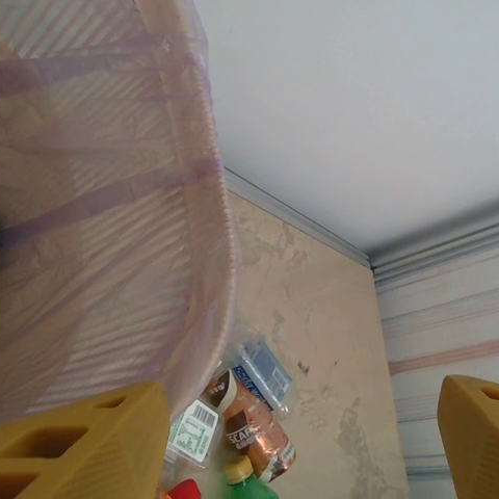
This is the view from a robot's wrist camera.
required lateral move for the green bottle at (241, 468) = left
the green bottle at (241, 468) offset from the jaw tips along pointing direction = 22.3 cm
